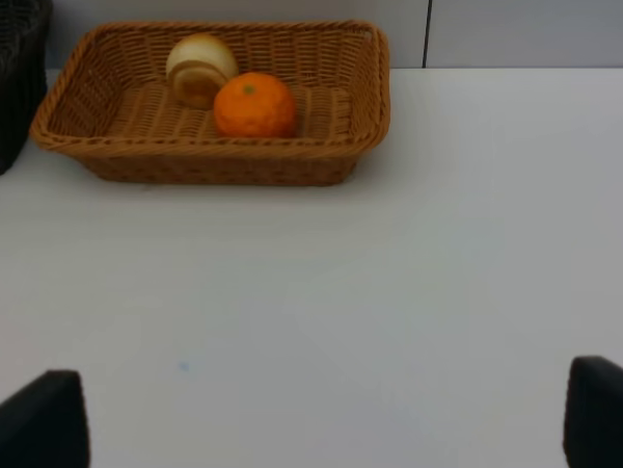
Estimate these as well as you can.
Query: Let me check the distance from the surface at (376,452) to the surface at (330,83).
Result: about 379 mm
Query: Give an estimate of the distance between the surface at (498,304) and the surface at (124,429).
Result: about 268 mm
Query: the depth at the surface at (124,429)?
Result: about 394 mm
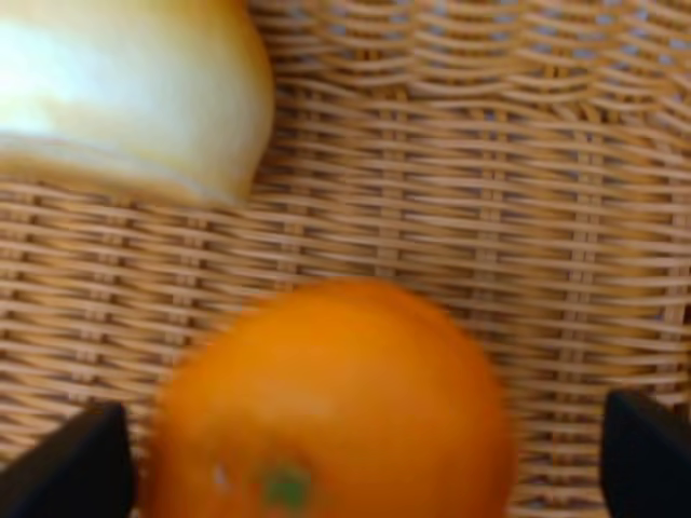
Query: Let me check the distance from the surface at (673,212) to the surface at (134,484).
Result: about 150 mm
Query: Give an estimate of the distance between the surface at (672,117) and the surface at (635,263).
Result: about 41 mm
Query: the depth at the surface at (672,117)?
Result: about 178 mm
